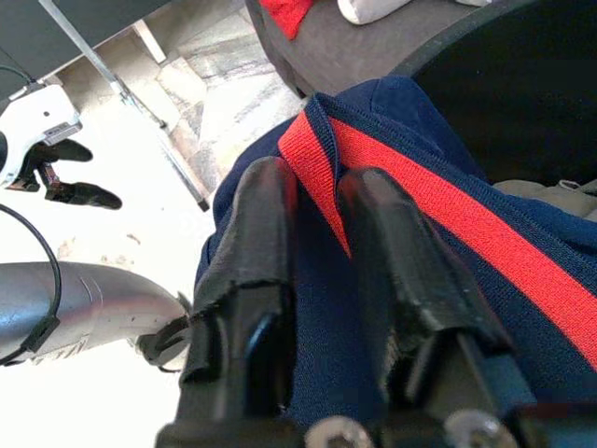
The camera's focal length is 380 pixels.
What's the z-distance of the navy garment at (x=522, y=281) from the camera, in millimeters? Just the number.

92

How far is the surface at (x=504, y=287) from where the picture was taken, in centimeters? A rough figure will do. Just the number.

9

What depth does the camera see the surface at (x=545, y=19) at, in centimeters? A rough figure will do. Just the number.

19

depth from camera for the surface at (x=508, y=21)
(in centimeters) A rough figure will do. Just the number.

18

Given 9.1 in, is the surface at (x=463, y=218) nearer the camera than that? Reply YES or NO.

YES

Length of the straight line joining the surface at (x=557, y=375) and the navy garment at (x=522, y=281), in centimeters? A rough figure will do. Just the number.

2

